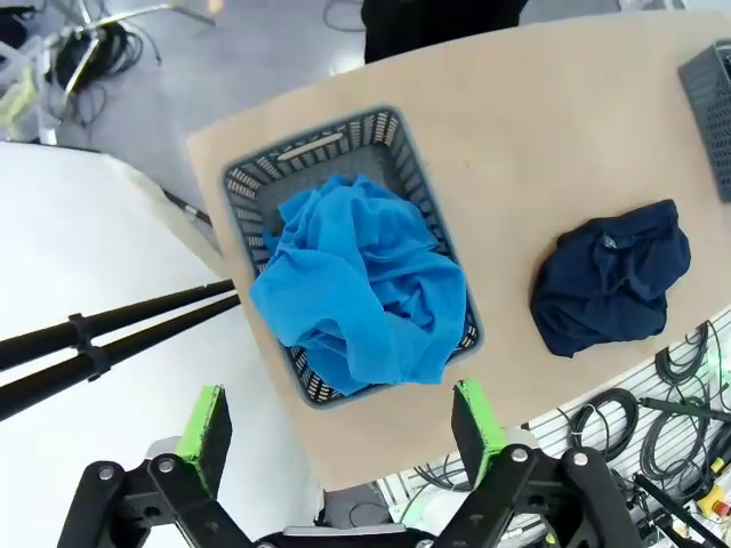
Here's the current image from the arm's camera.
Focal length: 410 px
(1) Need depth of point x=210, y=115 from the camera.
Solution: Approximately 1.389 m.
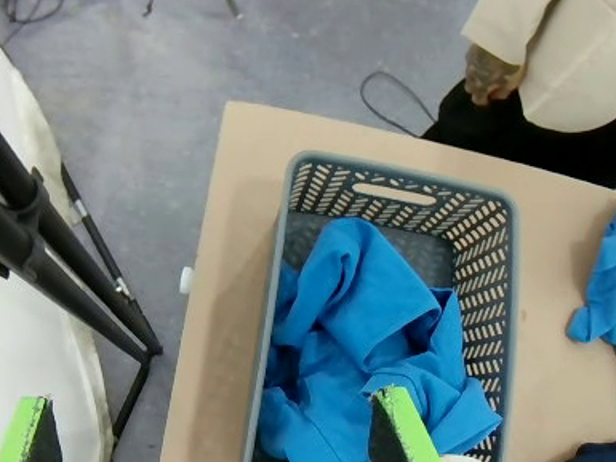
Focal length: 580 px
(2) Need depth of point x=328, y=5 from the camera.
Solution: Approximately 1.761 m.
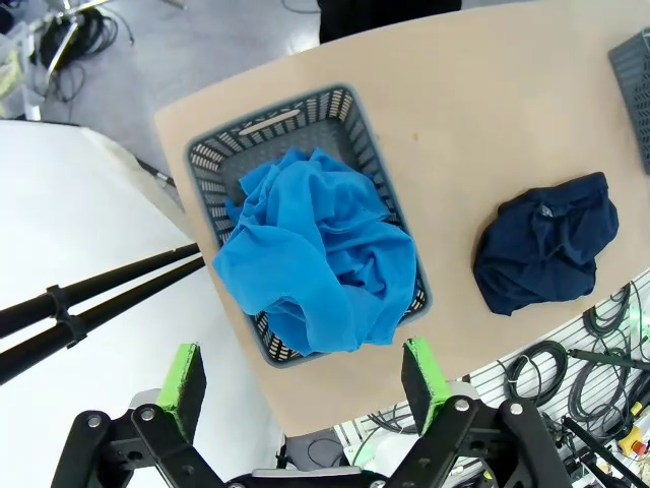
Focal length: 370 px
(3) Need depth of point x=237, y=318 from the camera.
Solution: Approximately 0.564 m.
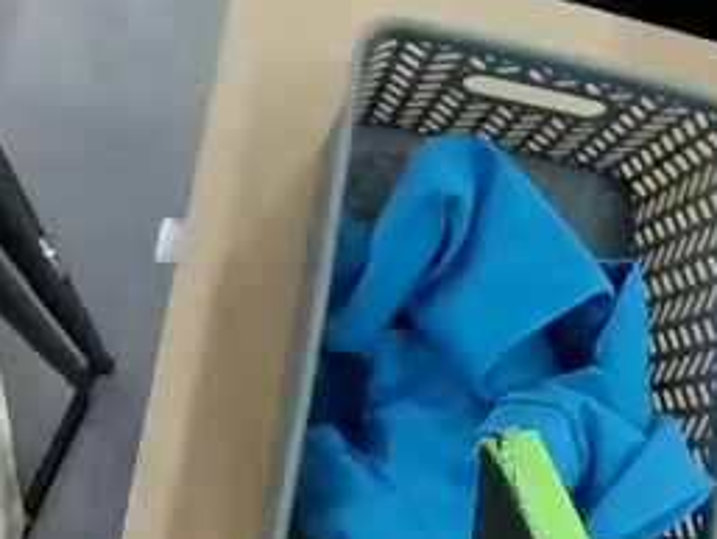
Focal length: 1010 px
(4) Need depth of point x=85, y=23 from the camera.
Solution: Approximately 1.476 m.
